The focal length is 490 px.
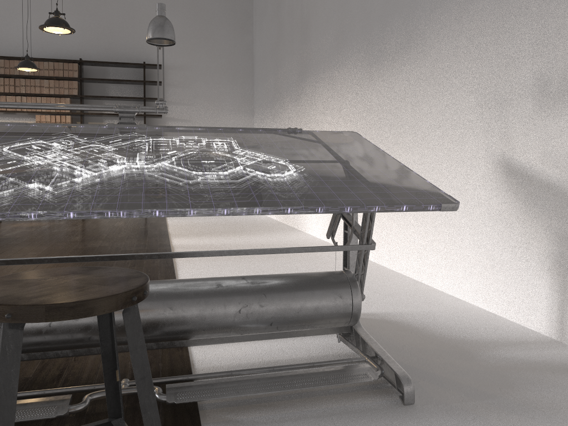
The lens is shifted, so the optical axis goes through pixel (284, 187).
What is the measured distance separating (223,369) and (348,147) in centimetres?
100

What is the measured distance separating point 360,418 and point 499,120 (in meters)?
1.66

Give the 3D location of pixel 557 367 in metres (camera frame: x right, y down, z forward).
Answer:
(1.01, 0.67, 1.82)

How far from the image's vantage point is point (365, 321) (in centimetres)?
236

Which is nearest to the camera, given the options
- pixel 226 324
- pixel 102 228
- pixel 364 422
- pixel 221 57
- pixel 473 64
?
pixel 364 422

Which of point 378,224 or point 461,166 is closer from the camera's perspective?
point 461,166

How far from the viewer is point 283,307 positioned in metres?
1.62

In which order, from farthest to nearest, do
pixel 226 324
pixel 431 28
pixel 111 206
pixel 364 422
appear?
pixel 431 28
pixel 226 324
pixel 364 422
pixel 111 206

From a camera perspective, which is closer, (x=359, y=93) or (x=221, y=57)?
(x=359, y=93)

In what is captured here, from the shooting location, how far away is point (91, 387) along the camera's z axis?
59.5 inches

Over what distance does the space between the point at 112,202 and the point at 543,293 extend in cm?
188

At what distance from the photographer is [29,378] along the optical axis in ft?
5.61

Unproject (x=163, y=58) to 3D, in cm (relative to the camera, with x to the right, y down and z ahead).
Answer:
(-56, -59, 227)

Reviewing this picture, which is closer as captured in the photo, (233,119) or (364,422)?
(364,422)

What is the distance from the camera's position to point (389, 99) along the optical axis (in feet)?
11.8

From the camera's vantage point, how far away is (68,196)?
53.0 inches

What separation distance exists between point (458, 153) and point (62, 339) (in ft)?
7.26

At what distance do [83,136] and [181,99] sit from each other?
21.9 ft

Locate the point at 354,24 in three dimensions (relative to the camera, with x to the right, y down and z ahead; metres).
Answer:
(0.61, -1.41, 4.23)

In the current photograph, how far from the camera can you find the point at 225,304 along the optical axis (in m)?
1.58

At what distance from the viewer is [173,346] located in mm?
1794

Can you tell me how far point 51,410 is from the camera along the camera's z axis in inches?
52.5

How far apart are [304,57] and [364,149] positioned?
3.84 meters
